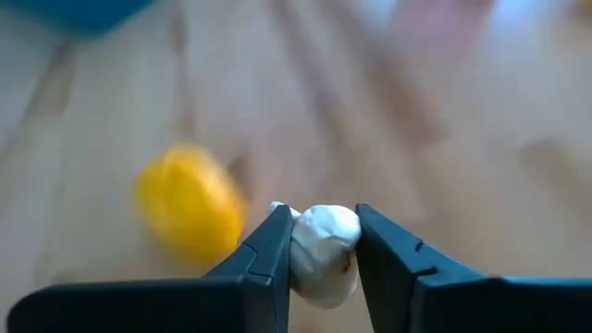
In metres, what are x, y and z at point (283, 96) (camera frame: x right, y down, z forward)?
(-0.014, -0.056, 0.238)

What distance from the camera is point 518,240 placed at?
0.17m

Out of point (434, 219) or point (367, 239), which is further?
point (434, 219)

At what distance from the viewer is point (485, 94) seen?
0.792ft

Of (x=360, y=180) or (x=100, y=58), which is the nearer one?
(x=360, y=180)

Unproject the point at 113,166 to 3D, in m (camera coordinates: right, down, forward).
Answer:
(-0.127, 0.000, 0.201)

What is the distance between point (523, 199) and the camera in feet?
0.62

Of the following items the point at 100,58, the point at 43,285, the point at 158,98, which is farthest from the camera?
the point at 100,58

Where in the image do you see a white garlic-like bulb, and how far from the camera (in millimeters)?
[323, 252], 88 millimeters

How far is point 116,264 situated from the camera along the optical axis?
16.6 centimetres

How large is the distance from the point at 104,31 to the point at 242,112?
6.80 inches

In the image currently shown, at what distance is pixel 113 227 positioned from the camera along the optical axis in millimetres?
178

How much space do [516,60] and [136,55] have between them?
33.8cm

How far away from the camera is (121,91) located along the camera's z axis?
24.0 centimetres

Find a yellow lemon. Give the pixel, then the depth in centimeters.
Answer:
[188, 208], 13.7 centimeters

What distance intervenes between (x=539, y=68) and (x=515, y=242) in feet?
0.58

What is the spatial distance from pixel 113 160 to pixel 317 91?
0.515 feet

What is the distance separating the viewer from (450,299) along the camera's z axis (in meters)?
0.05

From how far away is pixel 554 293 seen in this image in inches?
1.39
